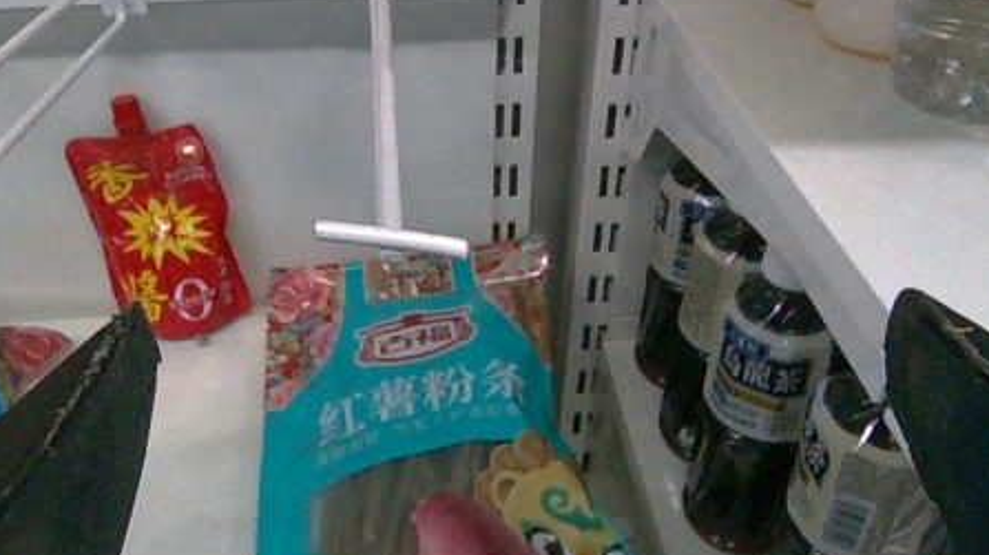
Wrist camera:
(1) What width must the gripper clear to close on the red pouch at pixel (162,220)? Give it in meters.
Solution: About 0.090 m.
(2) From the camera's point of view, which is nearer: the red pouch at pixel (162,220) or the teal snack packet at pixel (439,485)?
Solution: The teal snack packet.
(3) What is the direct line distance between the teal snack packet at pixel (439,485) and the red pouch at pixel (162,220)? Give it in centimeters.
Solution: About 26.3 cm.
